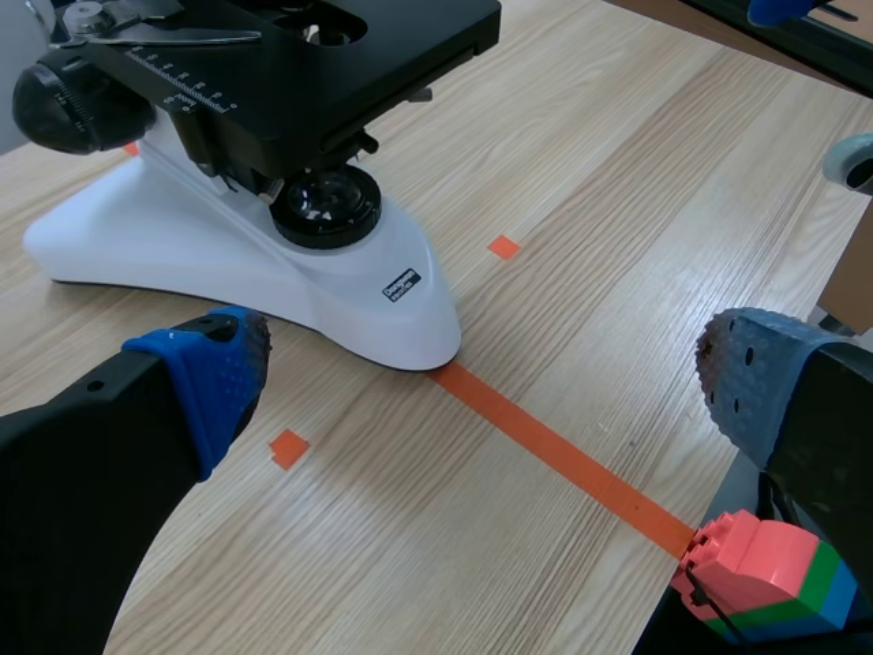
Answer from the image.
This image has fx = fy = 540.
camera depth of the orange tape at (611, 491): 12.0 inches
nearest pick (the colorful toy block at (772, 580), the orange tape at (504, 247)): The colorful toy block
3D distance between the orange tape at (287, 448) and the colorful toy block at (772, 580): 10.7 inches
